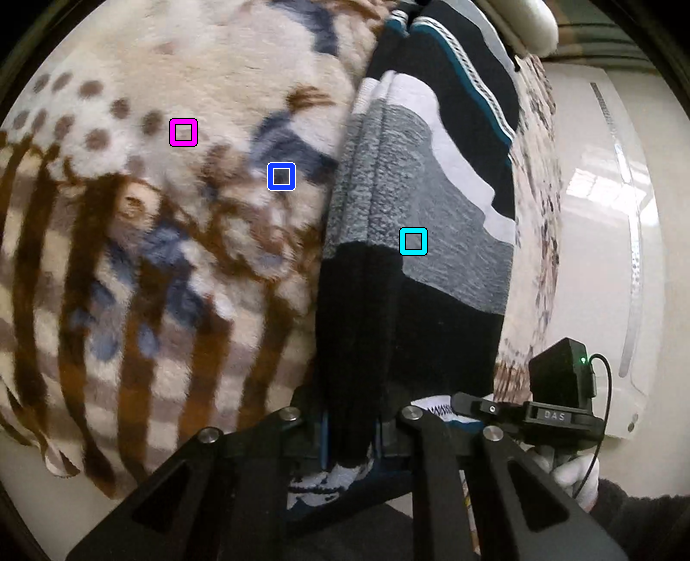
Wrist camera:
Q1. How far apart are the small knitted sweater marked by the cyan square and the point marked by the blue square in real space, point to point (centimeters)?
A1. Just about 7 cm.

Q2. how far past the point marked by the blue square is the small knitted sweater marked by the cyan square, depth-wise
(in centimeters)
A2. Roughly 3 cm farther from the camera.

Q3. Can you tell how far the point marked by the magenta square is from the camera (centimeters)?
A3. Estimated at 7 cm.

